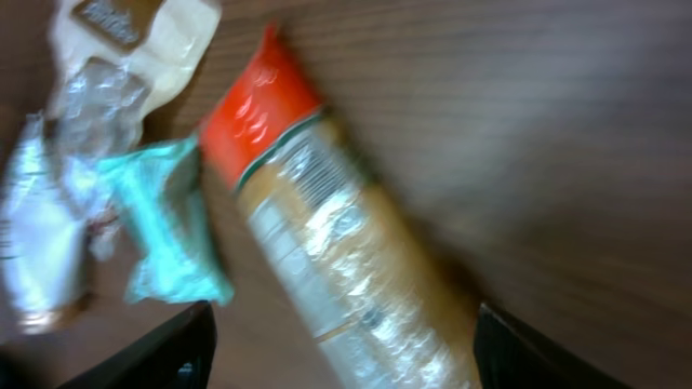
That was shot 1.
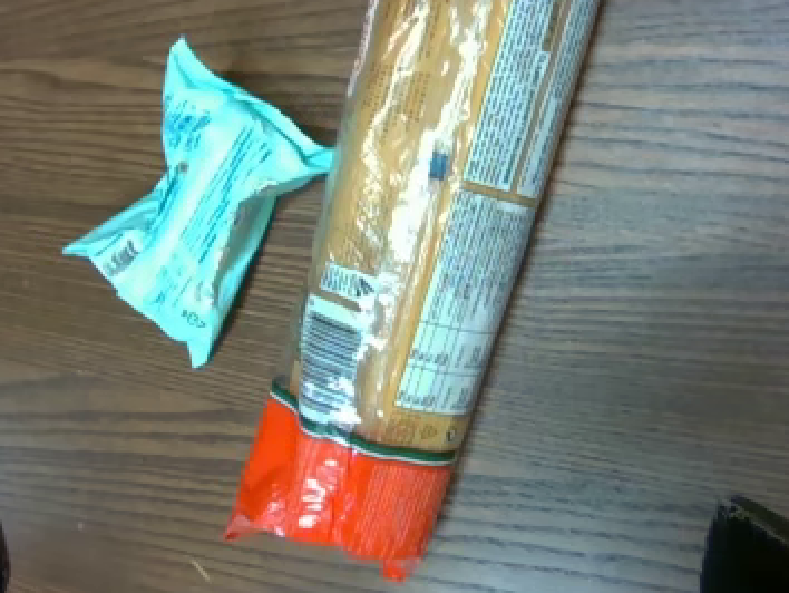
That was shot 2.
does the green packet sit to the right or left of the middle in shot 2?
left
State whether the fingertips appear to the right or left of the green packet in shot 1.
right
